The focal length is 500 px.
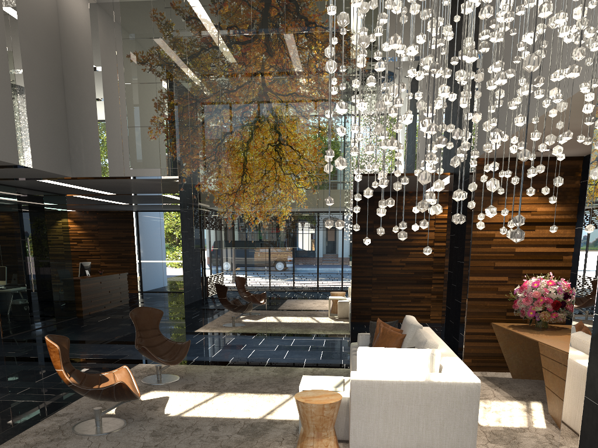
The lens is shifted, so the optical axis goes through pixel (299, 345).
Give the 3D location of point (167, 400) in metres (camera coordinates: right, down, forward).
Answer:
(-1.48, 0.63, 5.67)

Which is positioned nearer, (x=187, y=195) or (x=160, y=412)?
(x=160, y=412)

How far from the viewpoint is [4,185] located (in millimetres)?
9294

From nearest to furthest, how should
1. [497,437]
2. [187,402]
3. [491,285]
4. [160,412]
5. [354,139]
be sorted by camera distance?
[354,139]
[497,437]
[160,412]
[187,402]
[491,285]

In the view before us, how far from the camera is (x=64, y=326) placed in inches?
418

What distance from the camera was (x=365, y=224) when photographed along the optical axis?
1081 centimetres

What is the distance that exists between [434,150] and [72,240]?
700 inches

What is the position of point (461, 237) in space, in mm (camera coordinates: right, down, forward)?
(2302, -1532, 7152)

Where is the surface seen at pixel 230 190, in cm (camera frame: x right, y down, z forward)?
(-98, -220, 718)

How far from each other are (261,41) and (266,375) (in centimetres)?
449

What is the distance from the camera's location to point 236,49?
6805 millimetres

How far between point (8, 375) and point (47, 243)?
4878mm

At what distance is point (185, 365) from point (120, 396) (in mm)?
2647

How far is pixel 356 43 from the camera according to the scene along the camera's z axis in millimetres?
1974

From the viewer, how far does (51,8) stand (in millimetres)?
7621

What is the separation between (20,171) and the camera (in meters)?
7.56

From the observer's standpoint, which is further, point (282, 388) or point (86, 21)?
point (86, 21)

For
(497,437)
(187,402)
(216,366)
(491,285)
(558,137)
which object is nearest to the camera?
(558,137)

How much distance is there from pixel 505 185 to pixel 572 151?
2.61 feet

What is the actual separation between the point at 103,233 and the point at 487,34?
17582 mm

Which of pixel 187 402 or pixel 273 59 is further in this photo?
pixel 273 59

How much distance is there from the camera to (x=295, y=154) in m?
7.00

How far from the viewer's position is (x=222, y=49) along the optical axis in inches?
269
